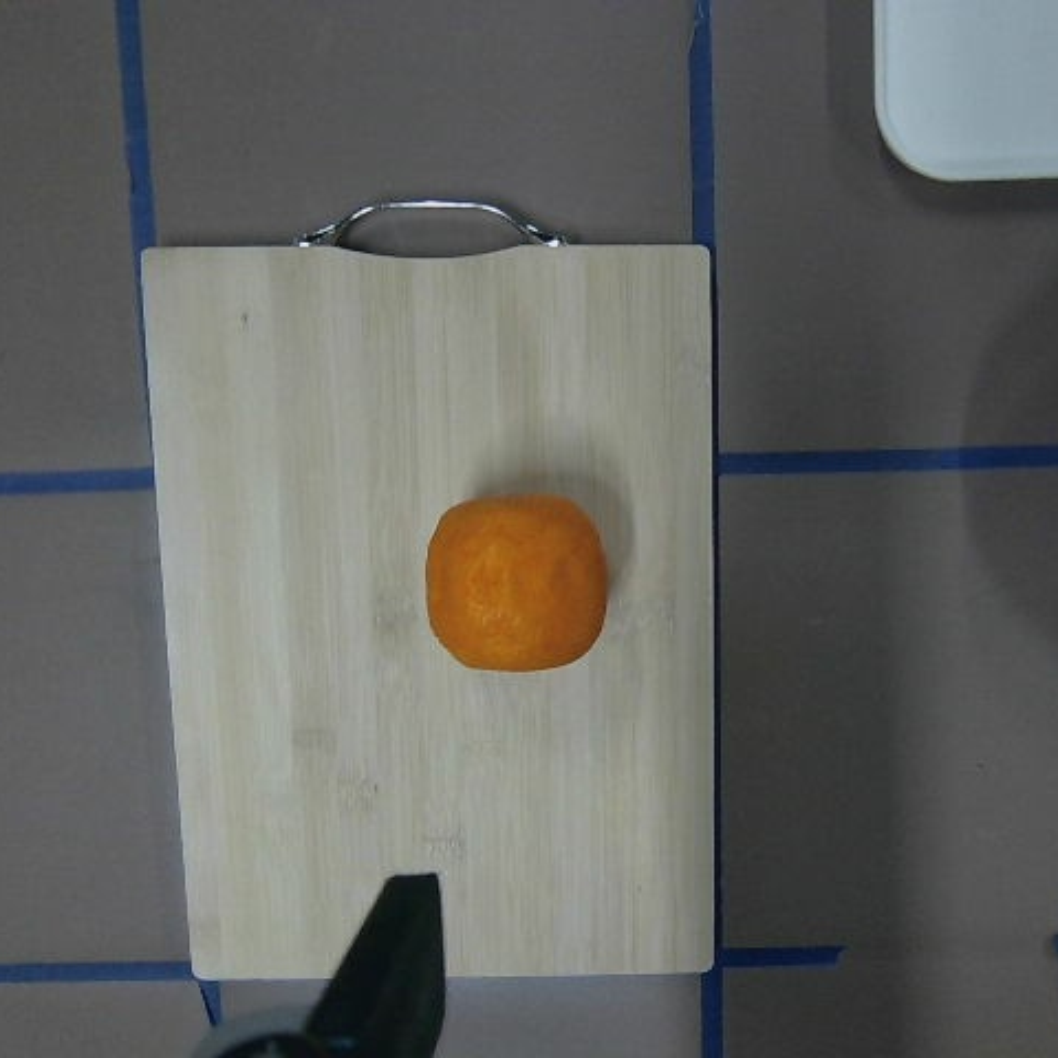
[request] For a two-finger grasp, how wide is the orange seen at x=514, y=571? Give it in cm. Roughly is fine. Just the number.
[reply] 7
